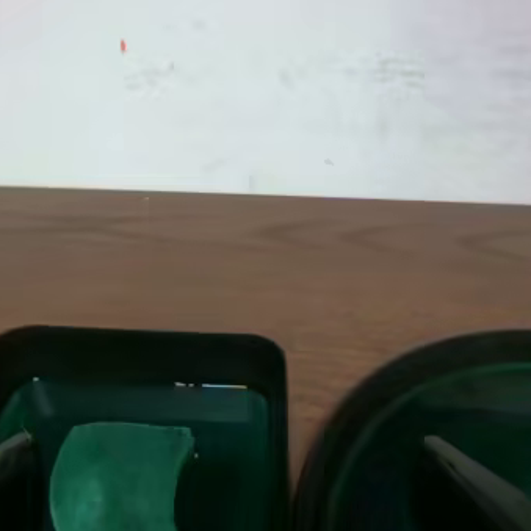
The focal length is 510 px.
**Question:** Approach-axis distance from fingertips to the green sponge, please.
**Answer:** Around 4.6 in forward.

**Question:** The green sponge sideways from the fingers: how far?
**Answer:** About 2.1 in left.

